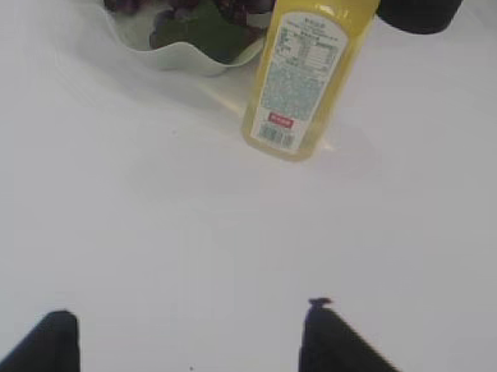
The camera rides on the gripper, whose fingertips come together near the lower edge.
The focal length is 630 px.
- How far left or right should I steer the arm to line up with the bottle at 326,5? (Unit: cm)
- Right by 8.3 cm
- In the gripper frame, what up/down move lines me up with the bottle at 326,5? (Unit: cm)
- Up by 4.0 cm
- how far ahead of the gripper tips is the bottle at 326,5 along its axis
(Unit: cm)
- Approx. 28.6 cm
